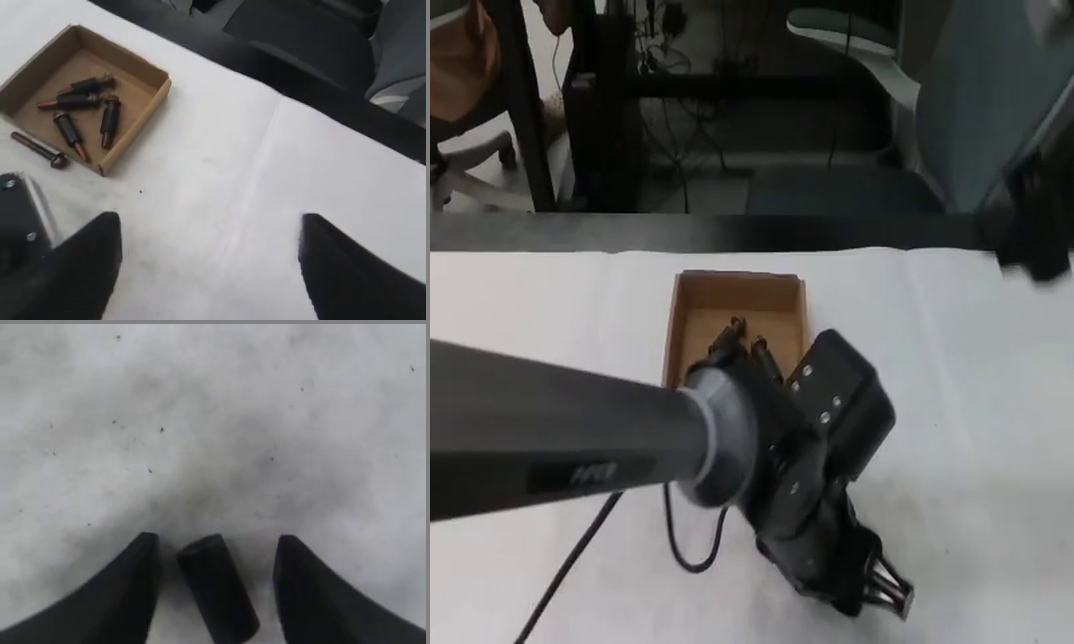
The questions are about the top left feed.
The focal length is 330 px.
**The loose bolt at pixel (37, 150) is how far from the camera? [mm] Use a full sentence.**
From where the picture was taken, the loose bolt at pixel (37, 150) is about 394 mm away.

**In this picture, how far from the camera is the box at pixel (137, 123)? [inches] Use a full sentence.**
The range from the camera to the box at pixel (137, 123) is 15.6 in.

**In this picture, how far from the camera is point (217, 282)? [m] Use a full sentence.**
The estimated depth of point (217, 282) from the camera is 0.376 m.

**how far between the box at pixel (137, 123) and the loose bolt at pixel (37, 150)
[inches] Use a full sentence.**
As the crow flies, the box at pixel (137, 123) to the loose bolt at pixel (37, 150) is 4.9 in.

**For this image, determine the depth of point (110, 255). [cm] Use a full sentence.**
The distance between the lens and point (110, 255) is 10.6 cm.

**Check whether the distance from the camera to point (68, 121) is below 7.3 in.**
No

